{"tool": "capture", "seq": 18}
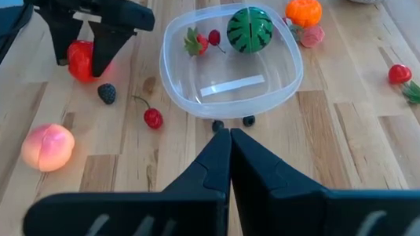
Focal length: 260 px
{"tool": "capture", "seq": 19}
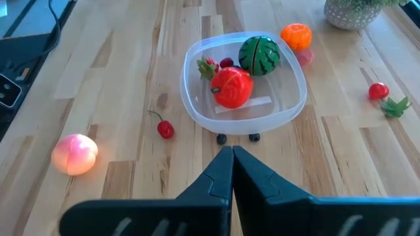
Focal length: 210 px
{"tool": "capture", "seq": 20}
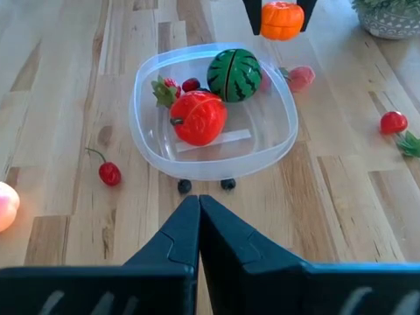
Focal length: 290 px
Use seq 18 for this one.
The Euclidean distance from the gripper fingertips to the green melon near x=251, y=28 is 0.252 meters.
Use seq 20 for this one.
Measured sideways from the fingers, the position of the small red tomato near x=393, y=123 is 0.234 meters right.
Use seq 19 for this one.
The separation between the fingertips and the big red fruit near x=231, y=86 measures 0.203 meters.
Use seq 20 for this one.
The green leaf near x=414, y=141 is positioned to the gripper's right.
